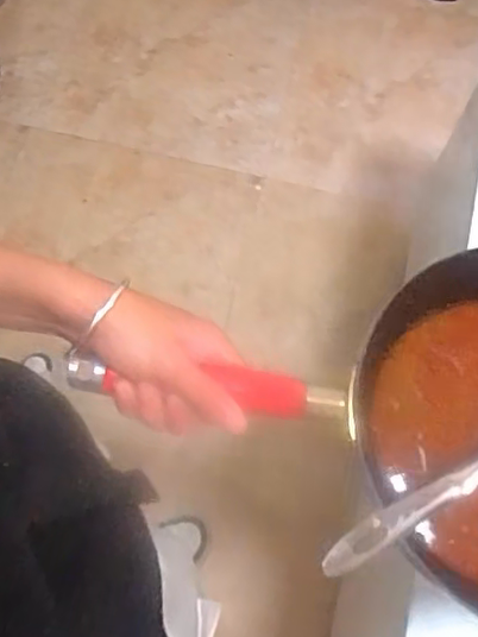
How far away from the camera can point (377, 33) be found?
1.650 meters

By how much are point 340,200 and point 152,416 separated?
1.216 meters

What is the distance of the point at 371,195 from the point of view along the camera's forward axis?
156.4 cm

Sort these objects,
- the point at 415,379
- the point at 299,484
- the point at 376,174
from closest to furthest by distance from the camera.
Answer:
the point at 415,379 → the point at 299,484 → the point at 376,174

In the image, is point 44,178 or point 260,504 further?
point 44,178

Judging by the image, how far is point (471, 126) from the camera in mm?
1194

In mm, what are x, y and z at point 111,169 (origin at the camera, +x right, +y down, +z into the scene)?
(-306, -354, 1587)

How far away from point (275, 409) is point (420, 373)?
134mm

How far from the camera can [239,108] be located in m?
1.590

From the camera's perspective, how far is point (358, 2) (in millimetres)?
1665

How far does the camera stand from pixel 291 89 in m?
1.610

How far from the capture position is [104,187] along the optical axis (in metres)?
1.575

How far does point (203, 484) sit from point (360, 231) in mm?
627

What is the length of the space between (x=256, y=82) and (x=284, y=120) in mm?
121

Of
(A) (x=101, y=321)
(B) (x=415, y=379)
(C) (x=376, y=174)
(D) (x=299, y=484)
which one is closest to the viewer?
(A) (x=101, y=321)

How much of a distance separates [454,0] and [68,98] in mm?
1022

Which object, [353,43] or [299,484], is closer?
[299,484]

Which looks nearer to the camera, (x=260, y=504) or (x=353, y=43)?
(x=260, y=504)

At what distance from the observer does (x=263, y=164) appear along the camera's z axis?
157.3cm

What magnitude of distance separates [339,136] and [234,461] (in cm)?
75.2

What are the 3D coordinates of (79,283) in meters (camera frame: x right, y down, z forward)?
(-0.097, -0.023, 0.420)

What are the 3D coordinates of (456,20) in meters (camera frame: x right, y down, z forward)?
(0.561, -0.752, 1.624)

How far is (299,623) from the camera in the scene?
1.358 metres
